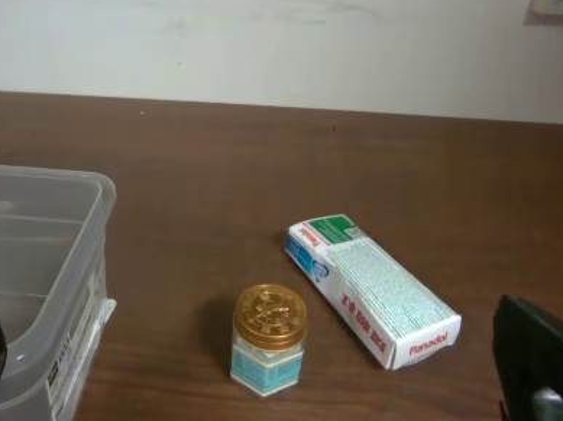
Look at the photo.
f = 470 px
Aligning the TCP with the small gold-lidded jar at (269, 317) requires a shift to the right.
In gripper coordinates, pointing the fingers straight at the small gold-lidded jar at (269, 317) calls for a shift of 0.021 meters right and 0.108 meters down.
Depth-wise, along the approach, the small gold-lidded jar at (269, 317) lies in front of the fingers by 0.120 meters.
